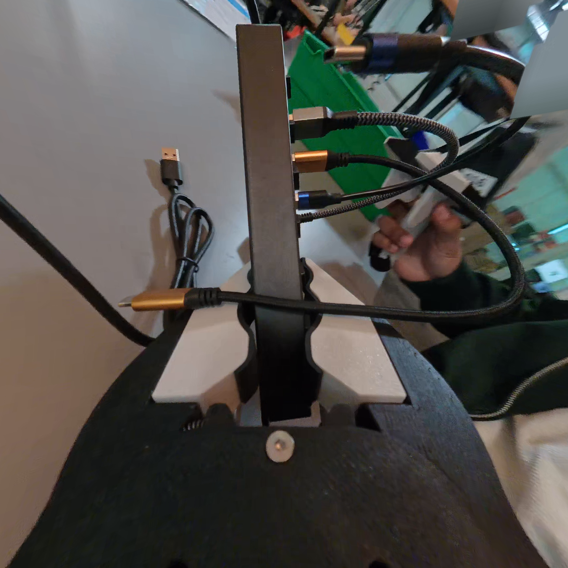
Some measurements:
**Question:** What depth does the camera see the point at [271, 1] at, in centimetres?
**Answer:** 199 cm

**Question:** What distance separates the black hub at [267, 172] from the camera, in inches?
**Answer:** 4 in

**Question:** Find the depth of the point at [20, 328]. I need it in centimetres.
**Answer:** 10 cm

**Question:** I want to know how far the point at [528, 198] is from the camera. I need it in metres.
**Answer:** 4.14 m

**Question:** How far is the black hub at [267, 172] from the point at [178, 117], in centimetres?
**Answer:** 20 cm

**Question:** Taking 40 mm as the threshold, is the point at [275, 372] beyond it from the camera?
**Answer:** Yes

